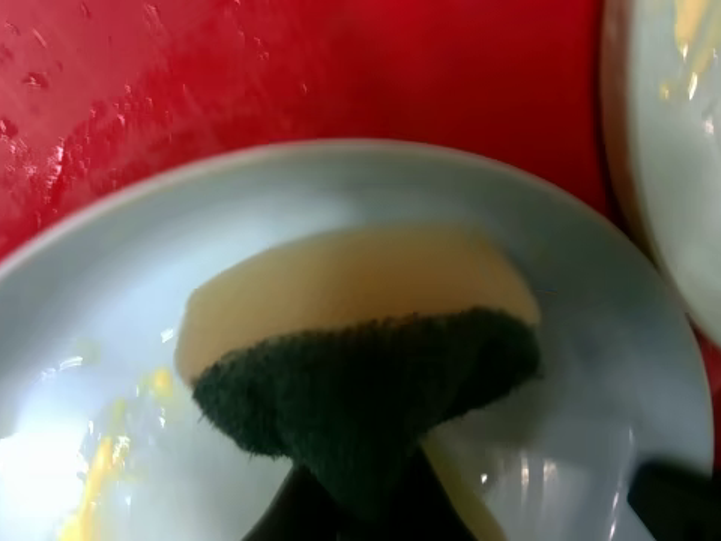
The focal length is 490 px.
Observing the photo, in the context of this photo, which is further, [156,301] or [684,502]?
[684,502]

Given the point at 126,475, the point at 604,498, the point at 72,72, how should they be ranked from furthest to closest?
the point at 604,498 > the point at 126,475 > the point at 72,72

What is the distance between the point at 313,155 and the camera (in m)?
0.086

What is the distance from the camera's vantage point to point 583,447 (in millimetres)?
127

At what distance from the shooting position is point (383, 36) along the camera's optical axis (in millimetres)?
98

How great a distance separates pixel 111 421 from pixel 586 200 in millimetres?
119

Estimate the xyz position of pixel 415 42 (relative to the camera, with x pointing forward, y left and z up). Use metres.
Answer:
(0.099, -0.011, 0.047)

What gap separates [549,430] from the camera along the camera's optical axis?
0.406 ft

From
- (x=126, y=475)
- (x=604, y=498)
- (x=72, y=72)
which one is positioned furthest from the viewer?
(x=604, y=498)

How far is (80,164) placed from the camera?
9.1cm

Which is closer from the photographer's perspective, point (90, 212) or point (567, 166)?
point (90, 212)

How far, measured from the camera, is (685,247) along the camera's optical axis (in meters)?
0.120

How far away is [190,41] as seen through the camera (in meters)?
0.090

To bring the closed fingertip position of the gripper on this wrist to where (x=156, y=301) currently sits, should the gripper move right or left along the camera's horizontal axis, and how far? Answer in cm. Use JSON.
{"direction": "left", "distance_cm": 4.0}

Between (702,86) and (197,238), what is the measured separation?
11.8 cm

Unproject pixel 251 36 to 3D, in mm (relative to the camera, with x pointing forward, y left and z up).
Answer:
(93, 21, 44)

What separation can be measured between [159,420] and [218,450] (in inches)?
0.57

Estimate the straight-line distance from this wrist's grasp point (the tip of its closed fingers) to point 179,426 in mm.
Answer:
41

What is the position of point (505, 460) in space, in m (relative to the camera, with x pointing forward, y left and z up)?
(0.125, -0.038, -0.049)

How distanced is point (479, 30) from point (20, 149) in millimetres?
92

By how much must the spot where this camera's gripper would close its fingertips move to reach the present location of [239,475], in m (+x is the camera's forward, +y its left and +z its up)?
(0.016, 0.028, -0.013)

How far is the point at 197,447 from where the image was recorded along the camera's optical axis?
0.355ft

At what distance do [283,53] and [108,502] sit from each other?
104 millimetres

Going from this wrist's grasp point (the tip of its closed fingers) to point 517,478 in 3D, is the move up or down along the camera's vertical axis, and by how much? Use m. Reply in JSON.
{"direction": "down", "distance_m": 0.021}

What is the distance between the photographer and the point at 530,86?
0.350ft

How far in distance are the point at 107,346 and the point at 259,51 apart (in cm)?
6.5
